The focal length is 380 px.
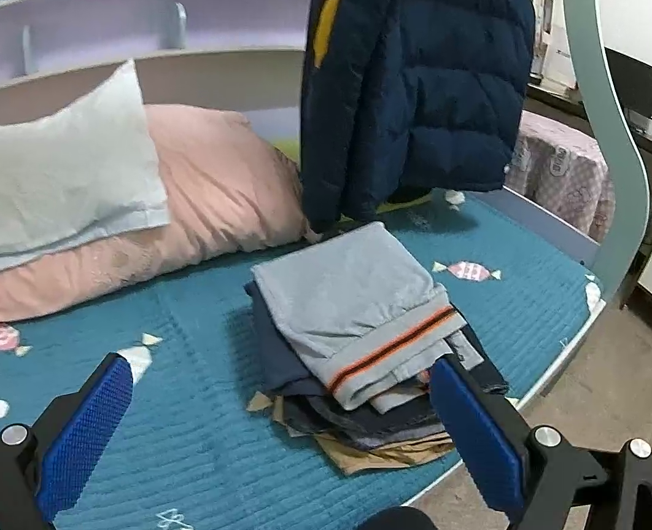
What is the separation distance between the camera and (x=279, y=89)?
3.829 feet

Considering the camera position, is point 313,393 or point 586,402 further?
point 586,402

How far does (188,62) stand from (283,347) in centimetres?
92.0

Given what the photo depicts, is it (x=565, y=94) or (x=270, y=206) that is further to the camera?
(x=565, y=94)

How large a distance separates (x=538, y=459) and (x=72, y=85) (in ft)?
3.748

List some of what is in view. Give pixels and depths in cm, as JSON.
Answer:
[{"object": "navy-and-yellow jacket", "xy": [432, 68], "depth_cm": 60.8}, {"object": "teal bedspread", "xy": [217, 443], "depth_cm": 41.1}]

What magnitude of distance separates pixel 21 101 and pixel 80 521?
39.76 inches

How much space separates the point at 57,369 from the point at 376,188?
1.944 feet

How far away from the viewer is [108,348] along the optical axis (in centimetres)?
50.4

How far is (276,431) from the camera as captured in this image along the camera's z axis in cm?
43.7

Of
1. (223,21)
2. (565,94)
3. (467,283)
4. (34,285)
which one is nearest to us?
(34,285)

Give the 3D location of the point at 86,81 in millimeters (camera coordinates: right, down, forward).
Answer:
(-638, -503, 792)

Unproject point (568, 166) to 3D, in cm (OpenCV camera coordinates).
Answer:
(65.3, -25.2, 83.4)

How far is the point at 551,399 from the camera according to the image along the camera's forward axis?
102.3cm

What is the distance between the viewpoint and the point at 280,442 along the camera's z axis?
425 mm

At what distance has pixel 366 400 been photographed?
39.6 centimetres

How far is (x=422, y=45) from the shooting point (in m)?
0.563

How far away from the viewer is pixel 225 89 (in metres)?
1.062
